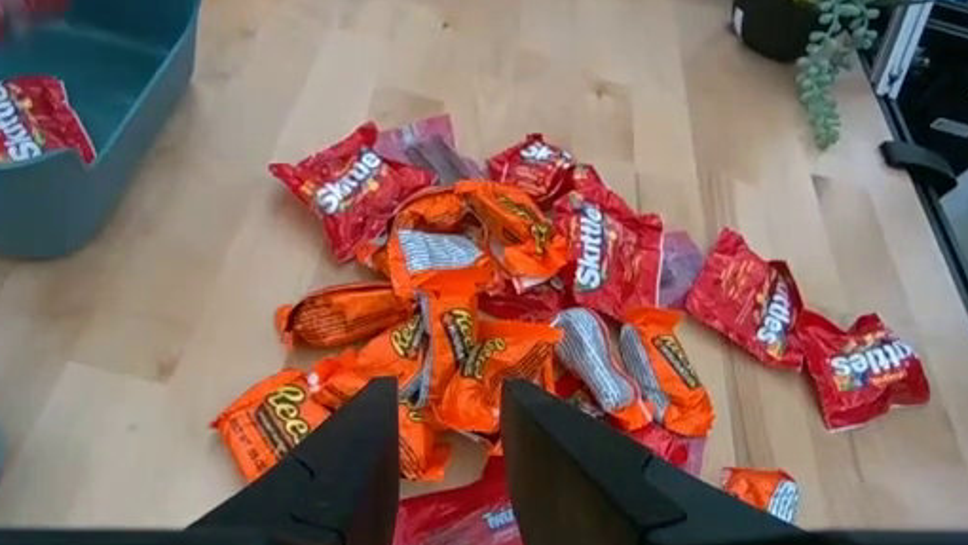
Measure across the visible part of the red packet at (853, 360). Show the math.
Real size ≈ 5.6 cm
Edges: (811, 374), (907, 344)
Apparent size = √((907 - 811)² + (374 - 344)²) = 101 px
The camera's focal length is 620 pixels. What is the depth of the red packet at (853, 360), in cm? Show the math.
Distance from the camera = focal length · real size / apparent size = 620 · 5.6 / 101 = 34.4 cm
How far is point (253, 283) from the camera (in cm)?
32.1
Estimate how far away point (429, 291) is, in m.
0.288
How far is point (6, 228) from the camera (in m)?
0.273
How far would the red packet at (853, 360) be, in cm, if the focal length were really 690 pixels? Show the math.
Distance from the camera = focal length · real size / apparent size = 690 · 5.6 / 101 = 38.3 cm
